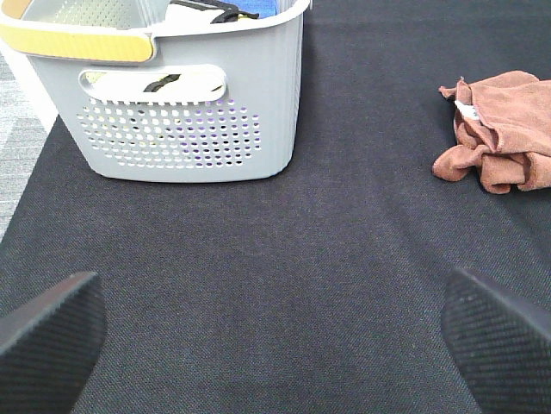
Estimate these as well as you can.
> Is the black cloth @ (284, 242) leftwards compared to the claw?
No
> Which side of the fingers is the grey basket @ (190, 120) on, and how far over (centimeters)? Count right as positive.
-7.0
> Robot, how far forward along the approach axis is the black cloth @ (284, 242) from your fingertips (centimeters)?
25.6
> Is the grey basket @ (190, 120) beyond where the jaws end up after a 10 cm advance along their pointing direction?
Yes
